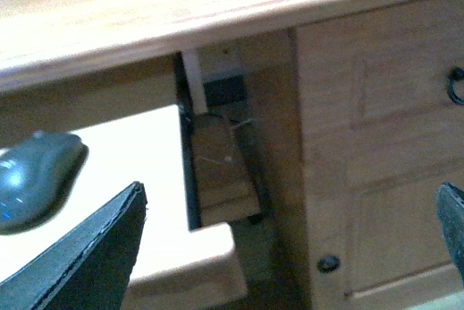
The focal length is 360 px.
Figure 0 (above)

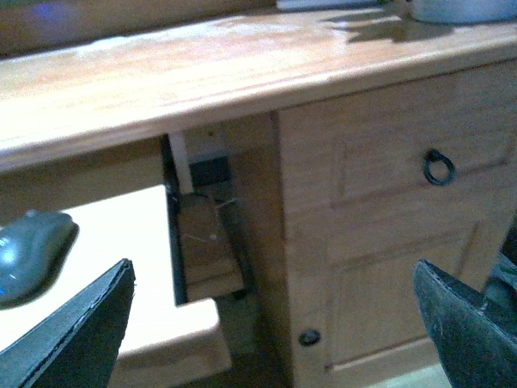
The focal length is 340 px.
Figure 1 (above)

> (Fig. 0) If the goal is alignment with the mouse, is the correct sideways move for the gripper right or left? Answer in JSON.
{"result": "left"}
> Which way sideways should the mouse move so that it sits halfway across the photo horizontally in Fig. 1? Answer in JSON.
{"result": "right"}
